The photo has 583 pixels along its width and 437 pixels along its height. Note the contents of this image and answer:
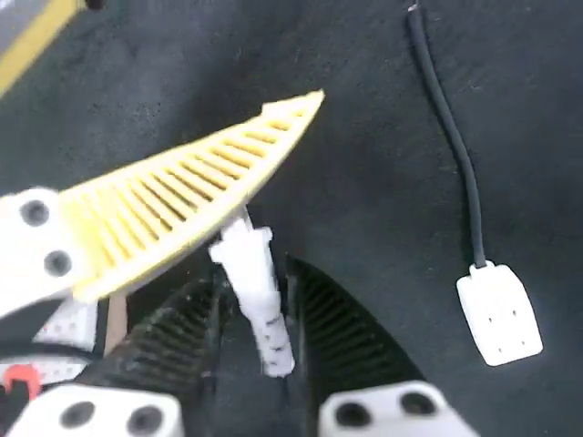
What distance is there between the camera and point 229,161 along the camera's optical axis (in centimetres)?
11.2

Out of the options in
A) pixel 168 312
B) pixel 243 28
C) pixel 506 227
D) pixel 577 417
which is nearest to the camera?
pixel 168 312

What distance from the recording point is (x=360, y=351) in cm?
9.1

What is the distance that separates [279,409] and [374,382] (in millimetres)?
206

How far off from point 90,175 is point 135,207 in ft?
0.390

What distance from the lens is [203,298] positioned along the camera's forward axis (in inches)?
4.25

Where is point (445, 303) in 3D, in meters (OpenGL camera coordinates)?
(0.088, -0.050, -0.229)

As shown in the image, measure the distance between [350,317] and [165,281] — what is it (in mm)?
155

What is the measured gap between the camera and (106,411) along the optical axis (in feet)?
0.239

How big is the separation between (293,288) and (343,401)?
1.75 inches

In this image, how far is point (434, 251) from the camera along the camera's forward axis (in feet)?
0.715

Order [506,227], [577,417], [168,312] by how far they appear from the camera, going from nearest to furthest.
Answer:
1. [168,312]
2. [506,227]
3. [577,417]

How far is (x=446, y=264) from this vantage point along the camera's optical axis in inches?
8.67

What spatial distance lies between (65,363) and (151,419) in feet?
0.642

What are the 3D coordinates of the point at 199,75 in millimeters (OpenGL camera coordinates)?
(-40, 63, -190)

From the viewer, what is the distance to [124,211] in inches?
4.32

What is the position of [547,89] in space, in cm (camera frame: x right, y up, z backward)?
(11.6, 5.5, -18.5)

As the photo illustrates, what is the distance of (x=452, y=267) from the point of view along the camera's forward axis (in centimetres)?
22.1

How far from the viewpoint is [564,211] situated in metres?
0.206

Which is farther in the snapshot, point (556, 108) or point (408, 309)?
point (408, 309)

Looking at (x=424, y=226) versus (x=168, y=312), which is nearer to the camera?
(x=168, y=312)

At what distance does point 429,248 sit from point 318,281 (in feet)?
0.389

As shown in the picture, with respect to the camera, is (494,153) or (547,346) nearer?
(494,153)
